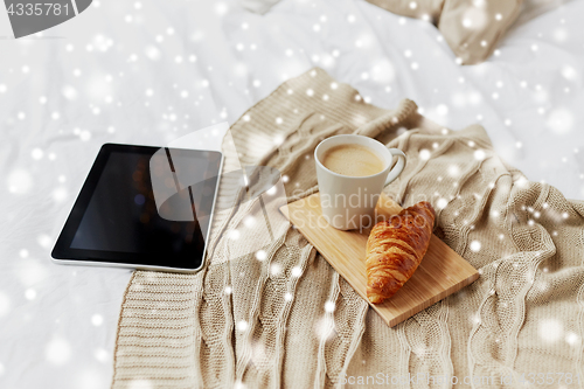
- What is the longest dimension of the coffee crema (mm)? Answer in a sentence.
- The overall length of the coffee crema works out to 75 mm.
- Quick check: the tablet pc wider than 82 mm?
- Yes.
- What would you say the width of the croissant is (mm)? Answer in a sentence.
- Side to side, the width of the croissant is about 62 mm.
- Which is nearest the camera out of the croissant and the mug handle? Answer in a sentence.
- Looking at the croissant and the mug handle, the camera sits closer to the croissant.
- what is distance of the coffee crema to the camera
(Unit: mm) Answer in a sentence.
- In this image, the depth of the coffee crema is roughly 616 mm.
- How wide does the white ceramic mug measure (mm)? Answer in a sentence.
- The breadth of the white ceramic mug is about 87 mm.
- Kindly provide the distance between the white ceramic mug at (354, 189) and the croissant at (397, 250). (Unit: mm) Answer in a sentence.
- The croissant at (397, 250) lies at a distance from the white ceramic mug at (354, 189) of about 86 mm.
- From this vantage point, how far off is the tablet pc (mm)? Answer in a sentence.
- The z-distance from the camera to the tablet pc is 658 mm.
